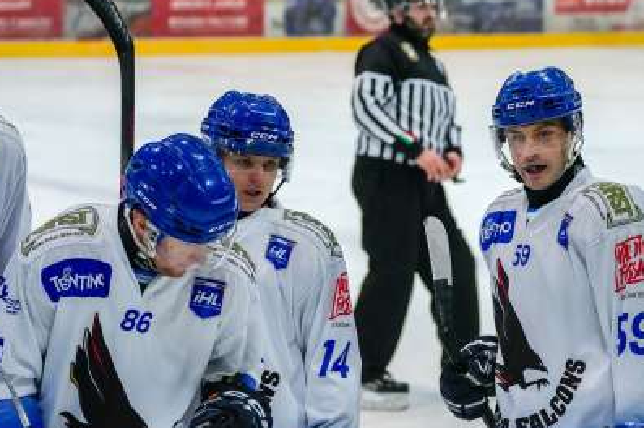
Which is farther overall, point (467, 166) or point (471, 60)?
point (471, 60)

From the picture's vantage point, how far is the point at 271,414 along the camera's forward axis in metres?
6.80

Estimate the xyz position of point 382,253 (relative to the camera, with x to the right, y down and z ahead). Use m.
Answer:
(0.20, 0.14, 12.96)

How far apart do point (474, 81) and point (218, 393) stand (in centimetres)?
2405

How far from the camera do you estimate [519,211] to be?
7.07 metres

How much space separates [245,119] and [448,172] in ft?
18.6

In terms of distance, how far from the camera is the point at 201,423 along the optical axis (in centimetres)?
621

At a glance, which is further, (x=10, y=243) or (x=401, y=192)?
(x=401, y=192)

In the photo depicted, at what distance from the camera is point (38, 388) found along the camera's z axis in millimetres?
6325

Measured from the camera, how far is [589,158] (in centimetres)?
2360

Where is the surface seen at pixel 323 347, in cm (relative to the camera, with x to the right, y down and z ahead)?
(0, 25, 701)

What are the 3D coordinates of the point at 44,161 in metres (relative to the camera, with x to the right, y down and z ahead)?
(-1.63, -0.31, 22.42)

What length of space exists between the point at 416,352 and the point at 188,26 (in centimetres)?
1985

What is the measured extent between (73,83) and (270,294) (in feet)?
72.2

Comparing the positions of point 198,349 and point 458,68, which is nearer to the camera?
point 198,349

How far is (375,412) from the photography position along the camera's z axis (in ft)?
42.0

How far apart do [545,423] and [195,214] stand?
4.21 feet

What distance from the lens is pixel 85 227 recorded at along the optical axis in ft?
20.6

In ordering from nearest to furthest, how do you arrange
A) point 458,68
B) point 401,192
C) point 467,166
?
point 401,192 < point 467,166 < point 458,68

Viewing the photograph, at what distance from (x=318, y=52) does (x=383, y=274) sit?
2133 centimetres

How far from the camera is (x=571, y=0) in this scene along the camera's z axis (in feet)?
120

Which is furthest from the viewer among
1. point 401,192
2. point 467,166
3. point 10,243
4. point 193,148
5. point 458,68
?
point 458,68

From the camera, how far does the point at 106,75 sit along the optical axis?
98.9 feet
